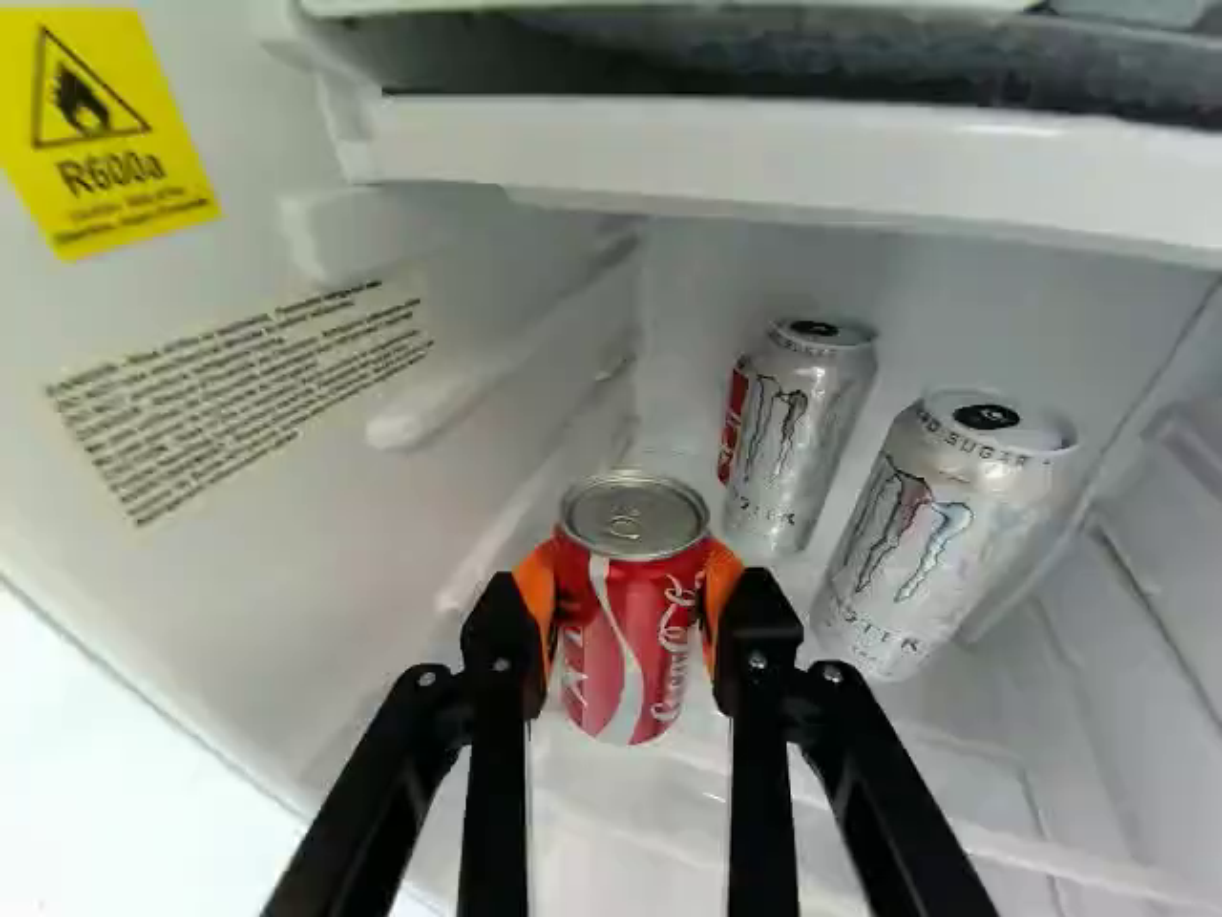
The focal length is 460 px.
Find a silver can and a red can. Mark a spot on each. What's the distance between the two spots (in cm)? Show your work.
Silver can: pixel (969, 469), depth ~ 16.1 cm
Red can: pixel (634, 543), depth ~ 14.9 cm
Difference across the image ~ 12.2 cm
Depth difference = 16.1 - 14.9 = 1.2 cm
Straight-line distance = sqrt(difference across the image**2 + depth difference**2) = sqrt(12.2**2 + 1.2**2) = 12.3 cm
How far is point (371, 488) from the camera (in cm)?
14.3
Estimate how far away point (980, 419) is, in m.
0.17
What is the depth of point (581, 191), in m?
0.10
